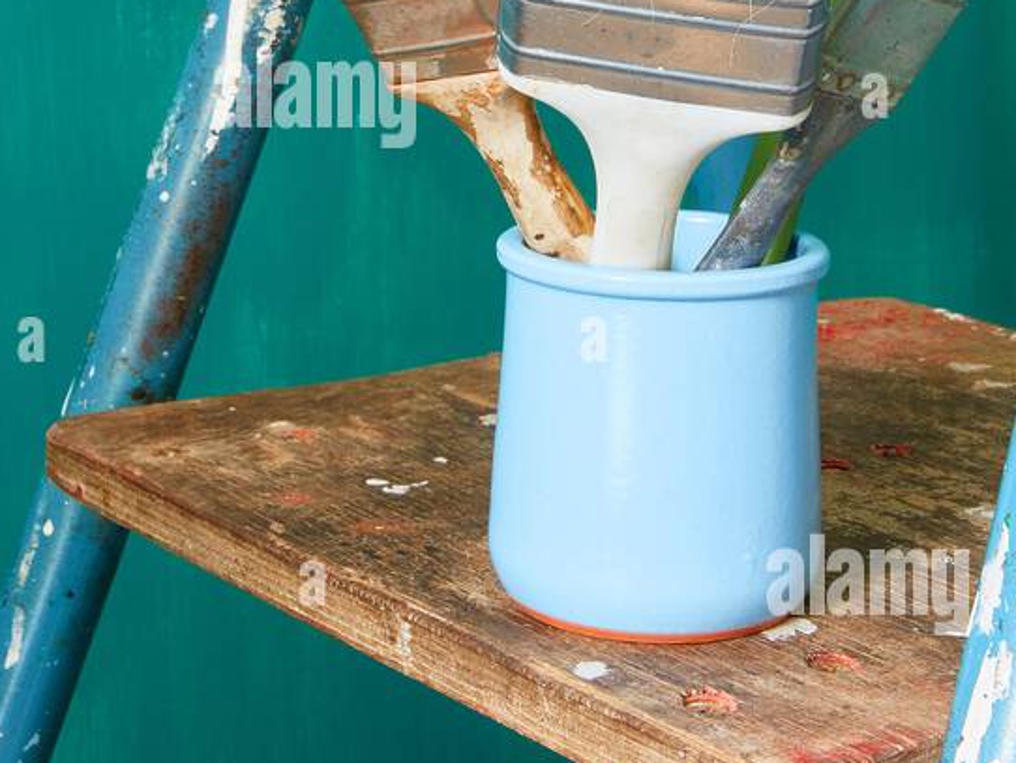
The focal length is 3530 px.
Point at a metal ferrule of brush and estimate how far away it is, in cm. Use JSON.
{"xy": [662, 32], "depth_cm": 98.7}
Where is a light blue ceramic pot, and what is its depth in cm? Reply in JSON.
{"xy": [657, 441], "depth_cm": 101.3}
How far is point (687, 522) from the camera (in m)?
1.013
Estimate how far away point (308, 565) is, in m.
1.083
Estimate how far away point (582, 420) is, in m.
1.021
